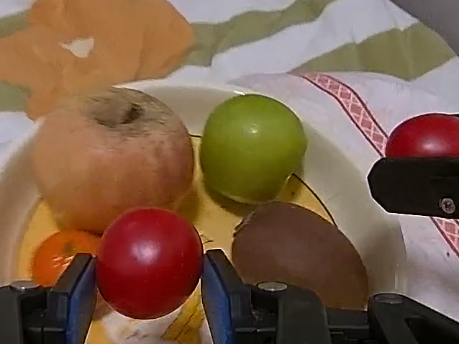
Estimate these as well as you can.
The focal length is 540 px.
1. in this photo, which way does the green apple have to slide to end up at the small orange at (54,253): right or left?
left
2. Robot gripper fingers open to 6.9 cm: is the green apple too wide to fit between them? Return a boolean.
false
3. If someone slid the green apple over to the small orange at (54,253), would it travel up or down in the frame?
down
